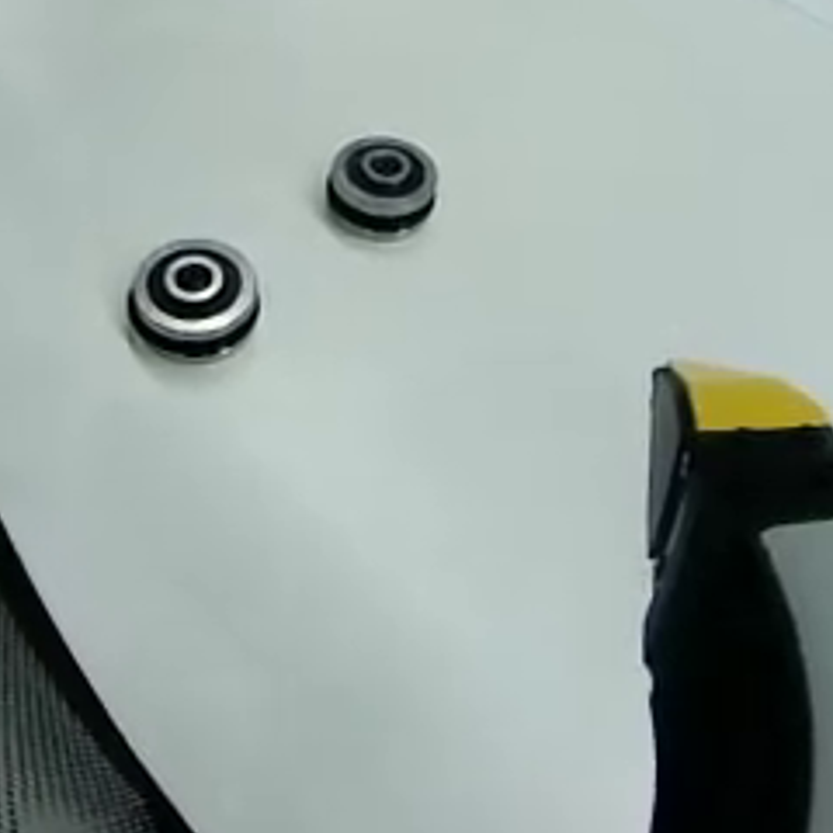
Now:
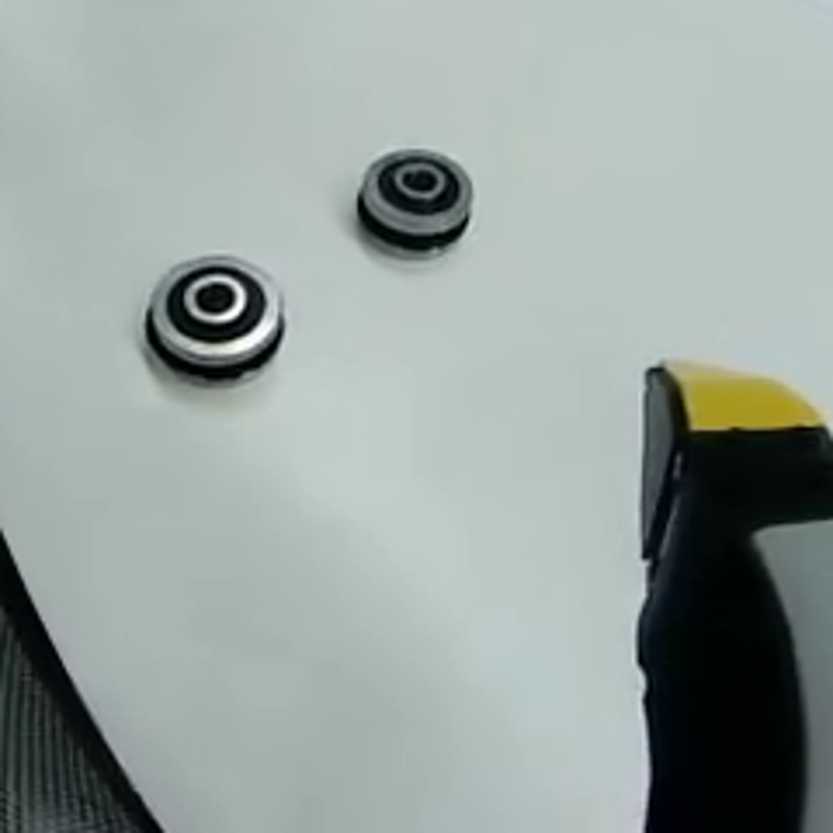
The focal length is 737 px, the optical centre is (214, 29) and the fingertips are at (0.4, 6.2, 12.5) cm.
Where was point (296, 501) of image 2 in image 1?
[277, 473]
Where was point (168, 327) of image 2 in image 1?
[148, 306]
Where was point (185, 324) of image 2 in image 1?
[165, 303]
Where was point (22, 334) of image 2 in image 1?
[8, 322]
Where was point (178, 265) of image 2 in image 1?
[157, 247]
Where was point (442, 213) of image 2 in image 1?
[408, 196]
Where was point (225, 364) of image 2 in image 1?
[203, 341]
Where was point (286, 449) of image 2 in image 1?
[265, 428]
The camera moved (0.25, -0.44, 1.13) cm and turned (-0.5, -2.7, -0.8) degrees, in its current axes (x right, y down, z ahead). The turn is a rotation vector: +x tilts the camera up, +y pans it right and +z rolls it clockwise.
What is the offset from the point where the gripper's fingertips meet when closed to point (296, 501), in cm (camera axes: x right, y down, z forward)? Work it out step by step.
Match in image 1: (277, 473)
Lens distortion: too large to triangulate
Depth by eye: about 17.6 cm
Right of the camera: about 2.3 cm
Down from the camera: about 13.3 cm
Offset = (right, down, depth) - fingertips = (2.3, 13.3, 17.6) - (0.4, 6.2, 12.5) = (1.9, 7.1, 5.1) cm
Would the fingertips close on that exact spot? no
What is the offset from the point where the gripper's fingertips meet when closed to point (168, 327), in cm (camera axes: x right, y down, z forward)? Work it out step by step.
Match in image 1: (148, 306)
Lens distortion: too large to triangulate
Depth by eye: about 21.4 cm
Right of the camera: about -1.4 cm
Down from the camera: about 9.2 cm
Offset = (right, down, depth) - fingertips = (-1.4, 9.2, 21.4) - (0.4, 6.2, 12.5) = (-1.8, 3.0, 8.9) cm
Would the fingertips close on that exact spot? no
